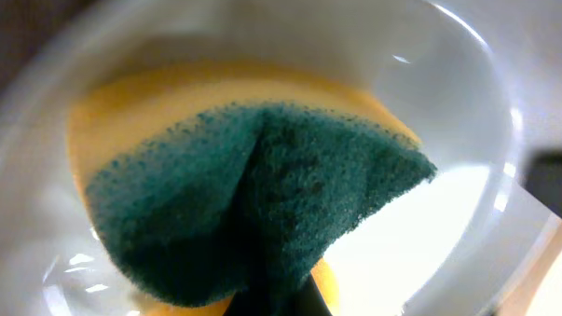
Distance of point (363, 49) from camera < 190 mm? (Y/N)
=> Y
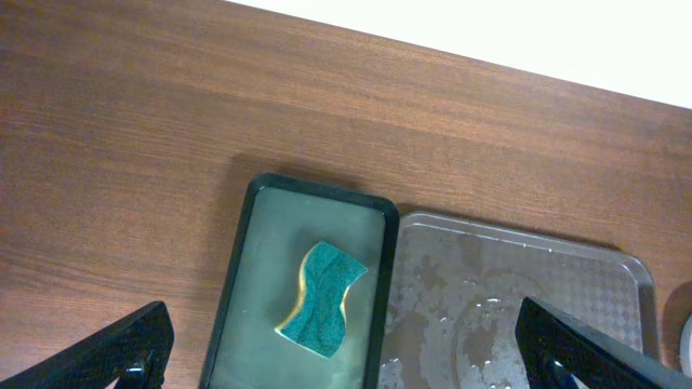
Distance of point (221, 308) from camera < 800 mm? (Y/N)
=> Y
